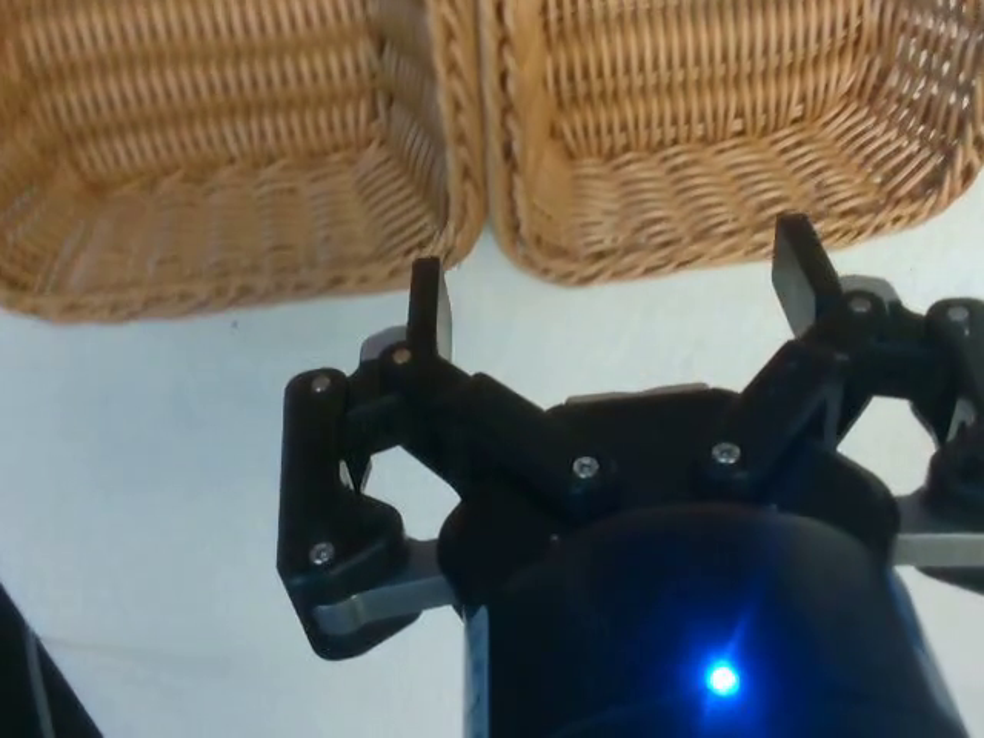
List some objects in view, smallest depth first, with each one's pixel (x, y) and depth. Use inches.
1. brown wicker basket: [159, 157], 15.0 in
2. brown wicker basket: [631, 139], 15.3 in

